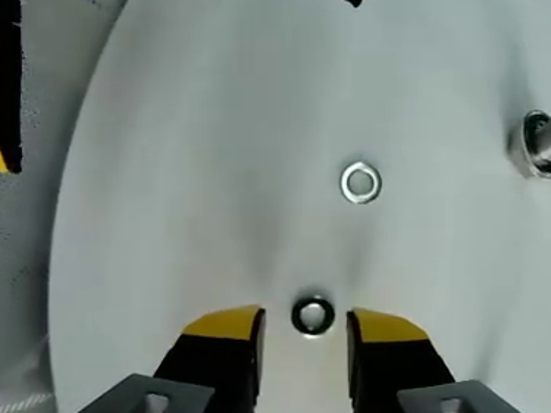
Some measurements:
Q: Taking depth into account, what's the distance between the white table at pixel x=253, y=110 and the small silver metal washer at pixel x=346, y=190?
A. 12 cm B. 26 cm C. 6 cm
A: C
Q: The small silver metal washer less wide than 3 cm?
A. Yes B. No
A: A
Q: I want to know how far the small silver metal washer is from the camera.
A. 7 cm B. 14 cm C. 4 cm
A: B
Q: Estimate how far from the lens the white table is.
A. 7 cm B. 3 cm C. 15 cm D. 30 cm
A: C
